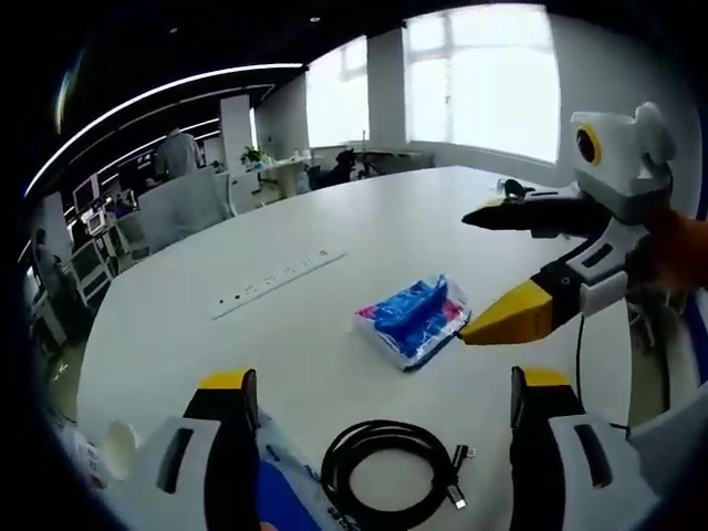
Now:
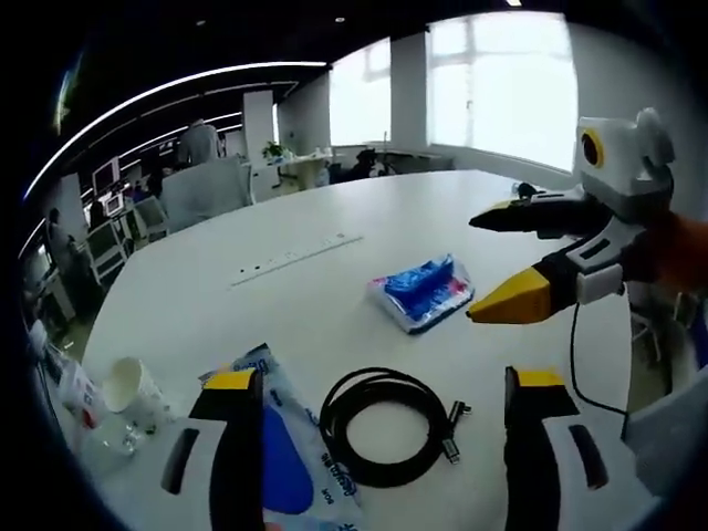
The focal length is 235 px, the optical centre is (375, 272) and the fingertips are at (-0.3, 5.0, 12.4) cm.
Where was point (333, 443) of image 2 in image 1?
[337, 497]
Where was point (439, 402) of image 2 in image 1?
[443, 447]
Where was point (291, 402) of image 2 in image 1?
[289, 459]
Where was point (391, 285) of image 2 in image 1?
[381, 319]
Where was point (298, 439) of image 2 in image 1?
[302, 495]
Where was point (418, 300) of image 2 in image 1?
[411, 331]
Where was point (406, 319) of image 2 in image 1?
[400, 356]
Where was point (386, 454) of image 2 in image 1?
[391, 502]
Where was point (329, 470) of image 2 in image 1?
[337, 523]
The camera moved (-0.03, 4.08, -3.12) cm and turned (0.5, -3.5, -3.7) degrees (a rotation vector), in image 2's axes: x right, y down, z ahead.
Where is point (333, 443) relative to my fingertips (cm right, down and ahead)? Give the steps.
Match in image 1: (337, 497)
Lens distortion: too large to triangulate
Estimated depth ≈ 14.9 cm
Right of the camera ≈ -3.4 cm
Down from the camera ≈ 13.7 cm
From the fingertips = (right, down, depth) − fingertips = (-3.4, 13.7, 14.9) − (-0.3, 5.0, 12.4) = (-3.1, 8.7, 2.5) cm
Between the fingers? no
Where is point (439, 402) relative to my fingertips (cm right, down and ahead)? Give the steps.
Match in image 1: (443, 447)
Lens distortion: too large to triangulate
Estimated depth ≈ 18.4 cm
Right of the camera ≈ 5.8 cm
Down from the camera ≈ 11.8 cm
From the fingertips = (right, down, depth) − fingertips = (5.8, 11.8, 18.4) − (-0.3, 5.0, 12.4) = (6.1, 6.8, 6.0) cm
Between the fingers? no
